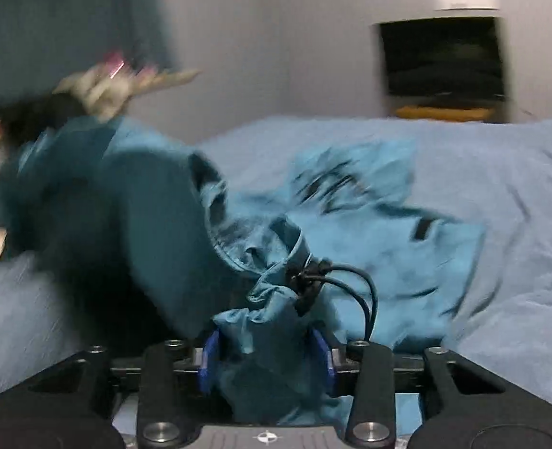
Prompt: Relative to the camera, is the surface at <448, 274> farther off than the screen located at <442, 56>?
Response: No.

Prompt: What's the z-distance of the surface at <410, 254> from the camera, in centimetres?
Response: Depth: 59.8 cm.

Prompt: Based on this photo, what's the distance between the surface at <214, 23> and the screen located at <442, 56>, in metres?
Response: Around 1.638 m, point to point.

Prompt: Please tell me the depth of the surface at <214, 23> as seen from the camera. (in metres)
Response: Roughly 2.367 m.

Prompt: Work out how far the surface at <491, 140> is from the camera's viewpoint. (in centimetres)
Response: I'd estimate 98.2 cm.

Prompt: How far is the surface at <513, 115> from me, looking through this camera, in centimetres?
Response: The surface at <513, 115> sits about 170.0 cm away.

